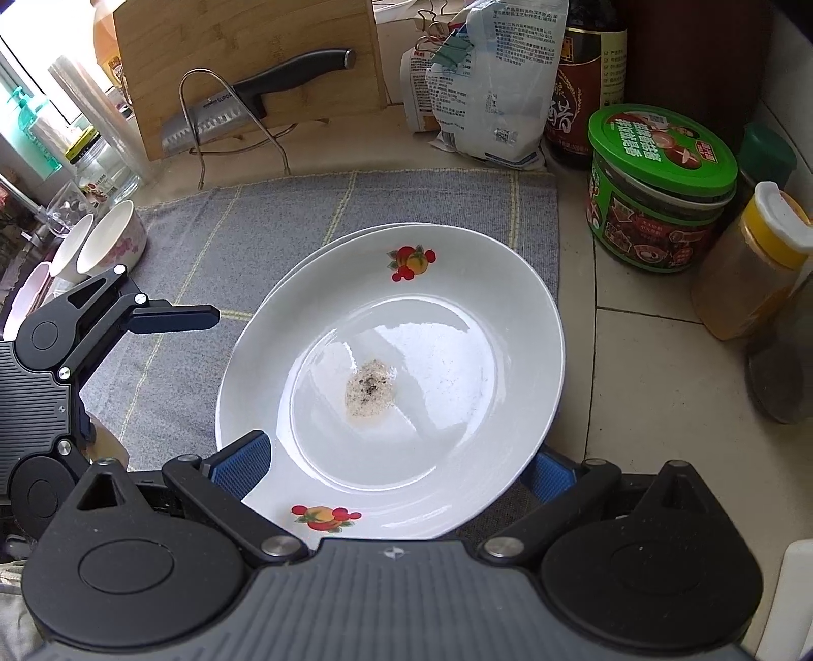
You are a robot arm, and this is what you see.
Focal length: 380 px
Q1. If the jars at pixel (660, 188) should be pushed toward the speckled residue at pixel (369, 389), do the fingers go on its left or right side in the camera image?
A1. Right

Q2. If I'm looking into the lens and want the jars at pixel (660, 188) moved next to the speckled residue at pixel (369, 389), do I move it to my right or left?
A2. Right

